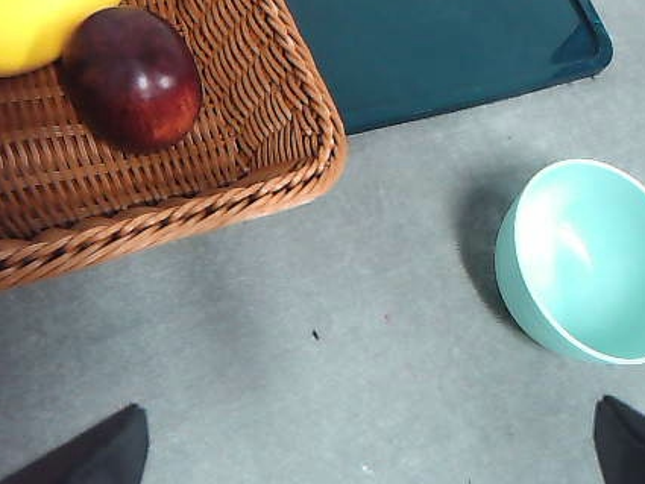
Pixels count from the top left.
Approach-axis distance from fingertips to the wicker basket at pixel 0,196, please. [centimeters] Approximately 20.3 centimeters.
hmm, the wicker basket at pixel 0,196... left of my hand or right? My answer: left.
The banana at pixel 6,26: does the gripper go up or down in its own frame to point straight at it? You'd move up.
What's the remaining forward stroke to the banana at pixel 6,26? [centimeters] About 20.8 centimeters, forward only.
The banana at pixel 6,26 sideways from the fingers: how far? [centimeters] Best guess: 15.9 centimeters left.
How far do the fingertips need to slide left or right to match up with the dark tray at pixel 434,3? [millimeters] Approximately 40 millimeters right.
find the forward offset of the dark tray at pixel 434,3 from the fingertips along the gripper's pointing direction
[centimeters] Roughly 40.0 centimeters.
